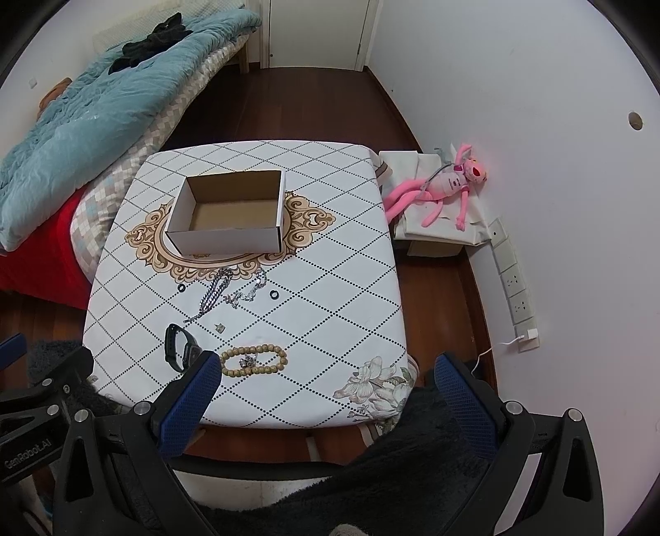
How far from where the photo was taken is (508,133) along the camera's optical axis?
543mm

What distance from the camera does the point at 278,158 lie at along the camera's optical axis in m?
0.485

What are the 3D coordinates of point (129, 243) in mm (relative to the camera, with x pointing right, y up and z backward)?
(-374, 68, -368)

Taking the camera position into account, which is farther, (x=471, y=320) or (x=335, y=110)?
(x=335, y=110)

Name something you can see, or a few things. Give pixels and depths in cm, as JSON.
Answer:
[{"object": "pink plush toy", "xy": [444, 190], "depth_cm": 78.4}]

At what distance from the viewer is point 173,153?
1.554ft

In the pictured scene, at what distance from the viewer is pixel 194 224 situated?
0.397m

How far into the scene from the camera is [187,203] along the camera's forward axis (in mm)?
379

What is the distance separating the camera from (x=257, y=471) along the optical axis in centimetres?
28.5

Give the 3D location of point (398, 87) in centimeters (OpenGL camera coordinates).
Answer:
(44.7, 121.5, -121.9)

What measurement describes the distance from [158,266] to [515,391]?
3.265 feet

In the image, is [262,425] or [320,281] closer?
[262,425]

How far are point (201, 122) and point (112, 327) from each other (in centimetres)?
141.7

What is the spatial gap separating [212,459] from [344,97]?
1962 mm

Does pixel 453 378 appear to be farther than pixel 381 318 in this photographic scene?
No

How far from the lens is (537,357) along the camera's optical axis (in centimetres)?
52.4

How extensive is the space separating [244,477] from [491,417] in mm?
364

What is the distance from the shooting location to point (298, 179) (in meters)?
0.464
